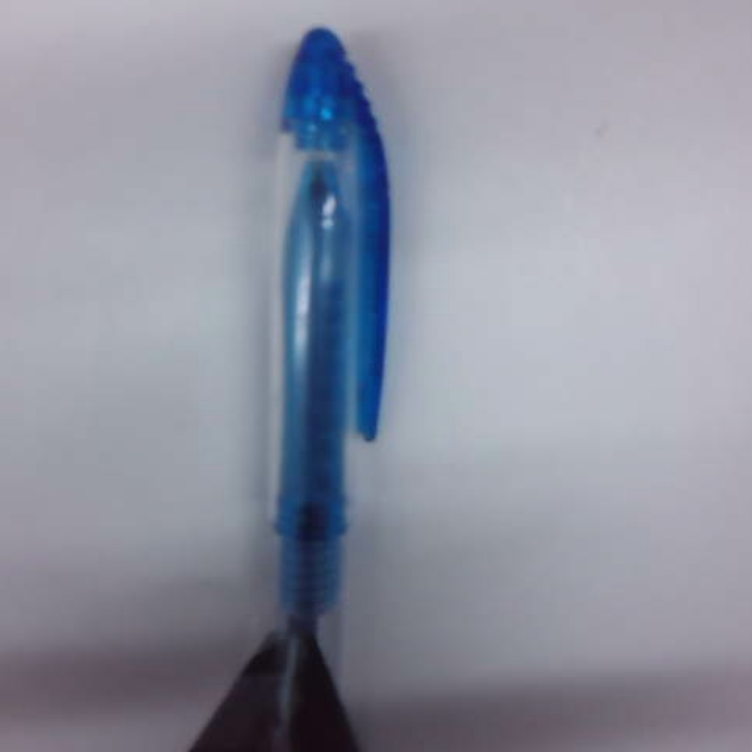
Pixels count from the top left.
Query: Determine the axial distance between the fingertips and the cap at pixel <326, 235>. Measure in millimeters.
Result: Still 34 millimeters.
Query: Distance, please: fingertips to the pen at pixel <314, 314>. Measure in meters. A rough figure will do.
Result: roughly 0.05 meters
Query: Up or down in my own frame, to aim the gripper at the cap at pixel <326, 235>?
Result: It's up.
